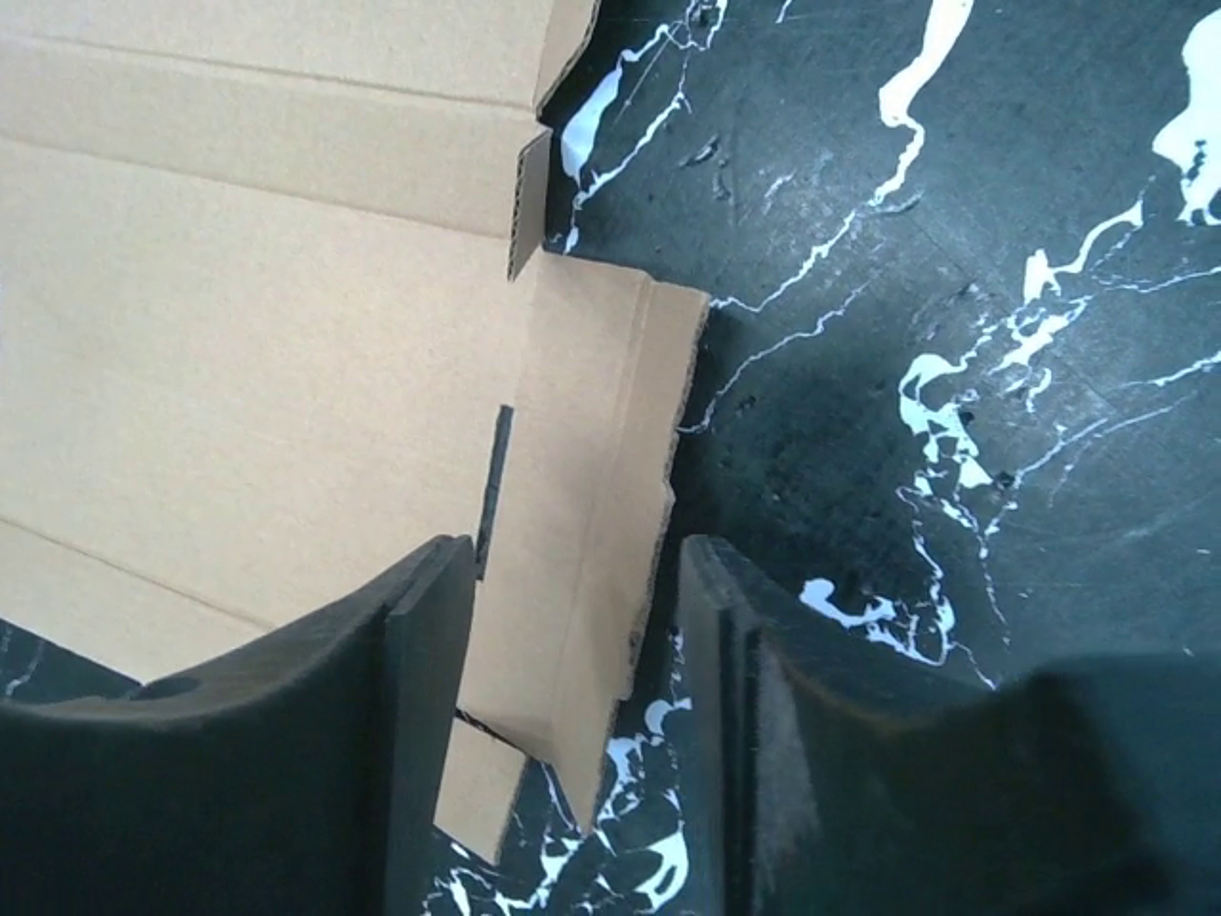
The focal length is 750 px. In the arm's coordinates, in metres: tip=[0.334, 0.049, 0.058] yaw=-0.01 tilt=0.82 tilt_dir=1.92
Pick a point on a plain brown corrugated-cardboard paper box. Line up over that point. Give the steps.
Plain brown corrugated-cardboard paper box: pixel (273, 348)
Where the gripper would land: (621, 519)
Gap right in the picture ≈ -0.110 m
Gap up in the picture ≈ 0.041 m
Picture right, in the arm's axes = (cos(yaw), sin(yaw)) = (cos(-0.01), sin(-0.01)) = (1.000, -0.010)
Picture up, in the arm's axes = (-sin(yaw), cos(yaw)) = (0.010, 1.000)
Move = gap right × picture right + gap up × picture up = -0.110 × (1.000, -0.010) + 0.041 × (0.010, 1.000) = (-0.110, 0.042) m
New position = tip + move = (0.334, 0.049) + (-0.110, 0.042) = (0.224, 0.091) m
Length of the move = √((-0.110)² + 0.042²) = 0.118 m
Lined up to begin with (within 0.02 m)? 0.118 ≥ 0.02, so no
